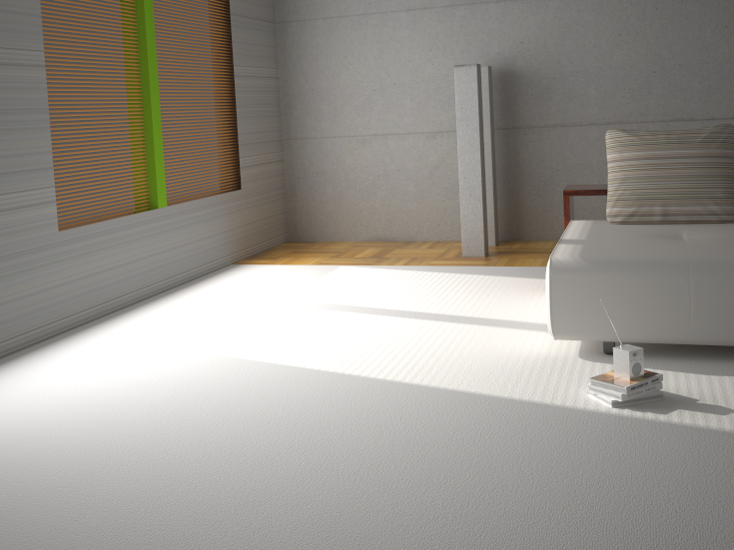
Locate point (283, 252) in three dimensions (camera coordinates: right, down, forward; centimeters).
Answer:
(-83, -23, 869)

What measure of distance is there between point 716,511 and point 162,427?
2217mm

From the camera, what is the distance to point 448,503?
3.08 m

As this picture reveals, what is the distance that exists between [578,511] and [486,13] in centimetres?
628

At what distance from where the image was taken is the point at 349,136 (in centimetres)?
898

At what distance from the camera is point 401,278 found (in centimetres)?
703

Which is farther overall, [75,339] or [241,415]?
[75,339]

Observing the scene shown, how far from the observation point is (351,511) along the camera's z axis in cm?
305

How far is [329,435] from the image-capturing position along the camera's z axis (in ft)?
12.3

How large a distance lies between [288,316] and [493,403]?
217 cm

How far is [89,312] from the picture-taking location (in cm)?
599

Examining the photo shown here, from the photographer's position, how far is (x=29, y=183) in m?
5.34

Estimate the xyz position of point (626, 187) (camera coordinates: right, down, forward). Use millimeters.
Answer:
(1663, -569, 5741)

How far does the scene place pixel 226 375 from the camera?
4.64m

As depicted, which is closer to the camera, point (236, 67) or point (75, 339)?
point (75, 339)

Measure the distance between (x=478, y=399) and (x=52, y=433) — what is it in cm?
190

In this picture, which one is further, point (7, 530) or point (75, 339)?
point (75, 339)

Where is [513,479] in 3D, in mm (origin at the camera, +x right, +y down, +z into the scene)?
(516, 718, 3257)

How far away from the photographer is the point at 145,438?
379 cm

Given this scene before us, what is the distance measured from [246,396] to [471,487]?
57.0 inches

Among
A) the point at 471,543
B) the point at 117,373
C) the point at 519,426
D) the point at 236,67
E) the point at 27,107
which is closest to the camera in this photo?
the point at 471,543

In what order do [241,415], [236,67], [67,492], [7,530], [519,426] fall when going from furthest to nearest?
[236,67]
[241,415]
[519,426]
[67,492]
[7,530]

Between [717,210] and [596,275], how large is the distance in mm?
1438
